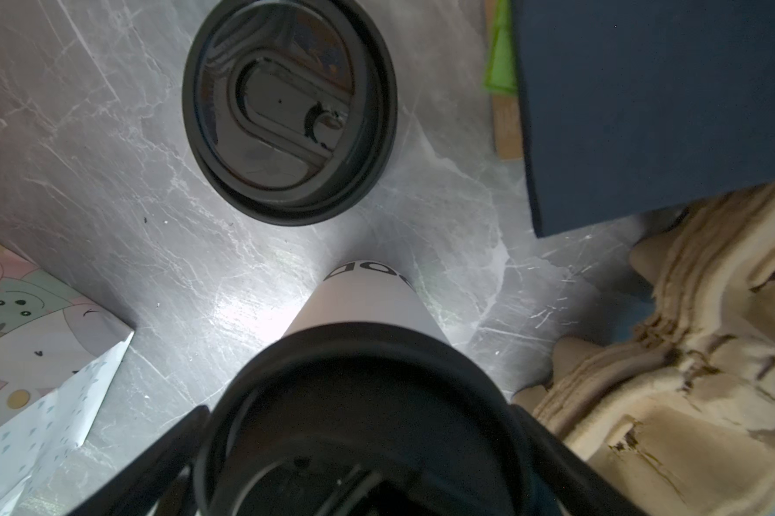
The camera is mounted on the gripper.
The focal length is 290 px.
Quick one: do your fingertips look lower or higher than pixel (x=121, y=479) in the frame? Higher
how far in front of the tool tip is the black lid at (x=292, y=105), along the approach 5.5 cm
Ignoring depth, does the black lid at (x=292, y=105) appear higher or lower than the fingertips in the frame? Higher
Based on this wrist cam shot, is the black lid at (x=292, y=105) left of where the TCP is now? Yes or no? Yes
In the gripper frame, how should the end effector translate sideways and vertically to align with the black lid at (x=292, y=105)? 2.1 cm left, then 8.4 cm up
